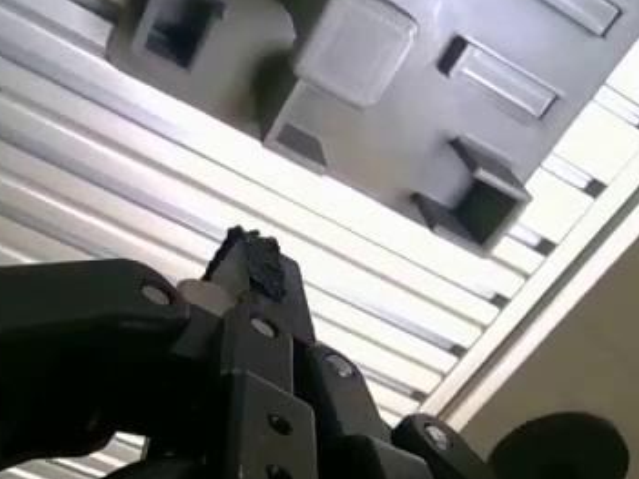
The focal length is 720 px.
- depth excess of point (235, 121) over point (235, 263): 0.211 m.
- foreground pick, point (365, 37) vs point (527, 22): Point (365, 37).
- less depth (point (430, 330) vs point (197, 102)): Point (197, 102).
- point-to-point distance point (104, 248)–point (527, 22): 0.237 m.
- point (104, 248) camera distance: 0.385 m.
